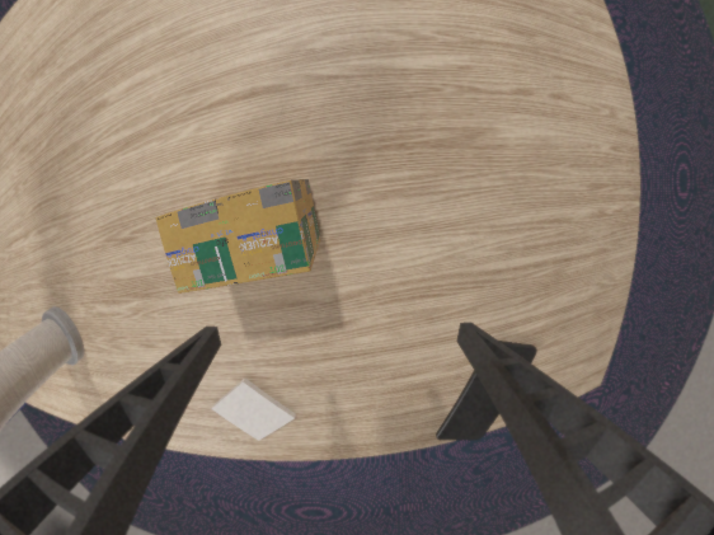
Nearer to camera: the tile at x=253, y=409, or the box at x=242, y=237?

box

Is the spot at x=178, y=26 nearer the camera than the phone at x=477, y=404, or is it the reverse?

spot at x=178, y=26

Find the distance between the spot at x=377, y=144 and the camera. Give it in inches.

8.4

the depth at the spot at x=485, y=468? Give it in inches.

60.8

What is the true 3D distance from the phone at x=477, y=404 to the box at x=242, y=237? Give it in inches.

12.4

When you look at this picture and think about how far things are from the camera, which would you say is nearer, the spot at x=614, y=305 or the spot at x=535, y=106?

spot at x=535, y=106

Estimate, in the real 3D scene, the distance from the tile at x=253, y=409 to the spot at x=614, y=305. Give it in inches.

19.1

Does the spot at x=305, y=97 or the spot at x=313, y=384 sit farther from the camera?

spot at x=313, y=384

